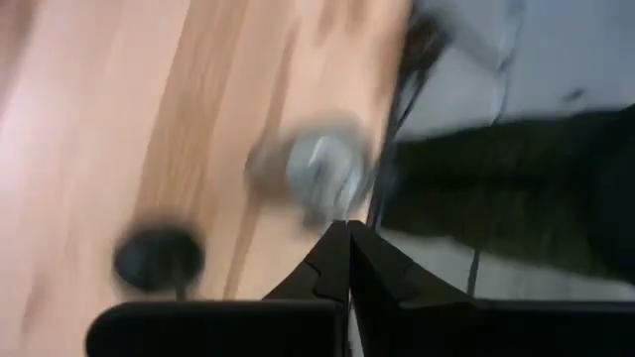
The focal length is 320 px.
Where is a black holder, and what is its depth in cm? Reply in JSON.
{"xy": [160, 259], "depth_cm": 25.8}
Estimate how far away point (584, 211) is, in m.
0.625
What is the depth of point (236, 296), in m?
0.294
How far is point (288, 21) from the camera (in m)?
0.314
